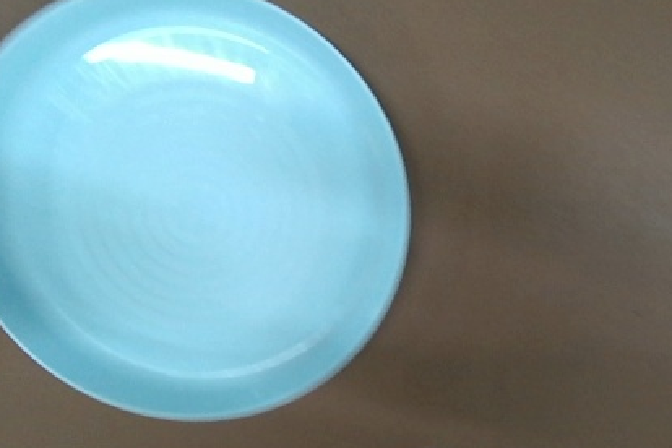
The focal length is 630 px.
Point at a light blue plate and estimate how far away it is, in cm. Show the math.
Pixel: (180, 203)
Opposite edges: (82, 390), (273, 7)
Apparent size = √((273 - 82)² + (390 - 7)²) = 428 px
True size ≈ 18.4 cm
Depth = focal length × true size / apparent size = 630 × 18.4 / 428 = 27.1 cm
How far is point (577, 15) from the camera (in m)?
0.276
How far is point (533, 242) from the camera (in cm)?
30.3
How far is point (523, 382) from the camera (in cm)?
32.4
